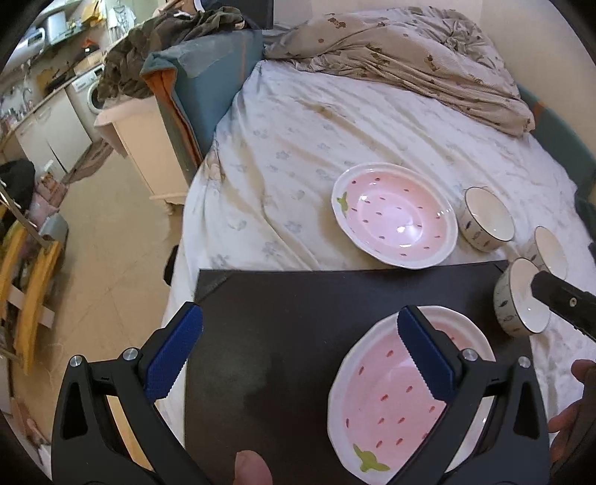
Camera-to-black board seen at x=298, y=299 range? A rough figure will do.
0.25 meters from the camera.
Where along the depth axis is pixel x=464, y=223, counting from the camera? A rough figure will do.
Around 0.29 meters.
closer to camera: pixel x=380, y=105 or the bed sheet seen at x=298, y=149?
The bed sheet seen at x=298, y=149 is nearer.
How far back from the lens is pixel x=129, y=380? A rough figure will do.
About 0.05 meters.
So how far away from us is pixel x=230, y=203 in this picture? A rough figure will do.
The depth is 0.33 meters.
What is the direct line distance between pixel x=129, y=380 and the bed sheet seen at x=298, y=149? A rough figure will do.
I'd say 0.42 meters.
